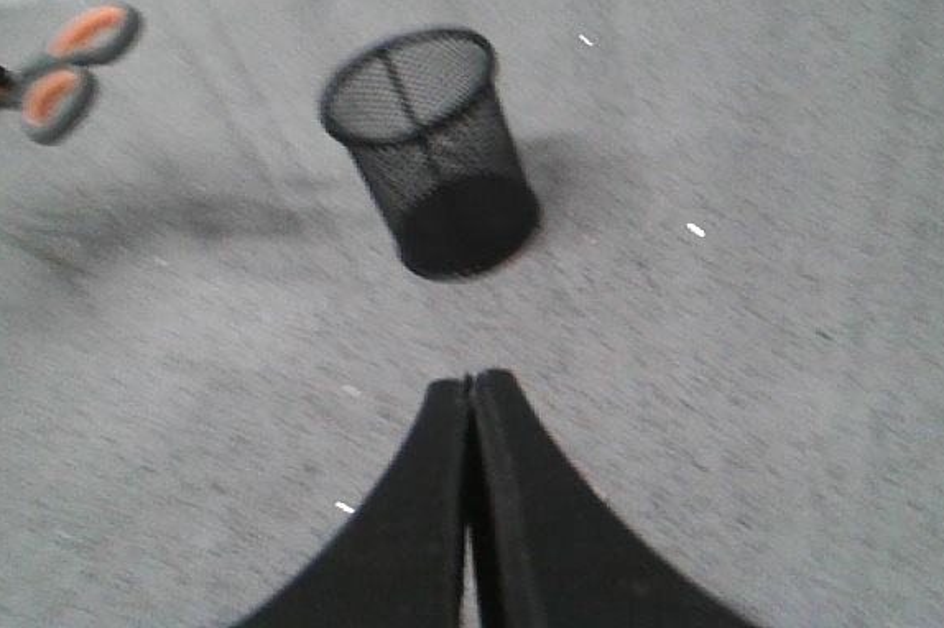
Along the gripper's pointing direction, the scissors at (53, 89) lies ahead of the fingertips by 0.28 meters.
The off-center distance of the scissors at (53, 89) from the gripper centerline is 0.20 meters left.
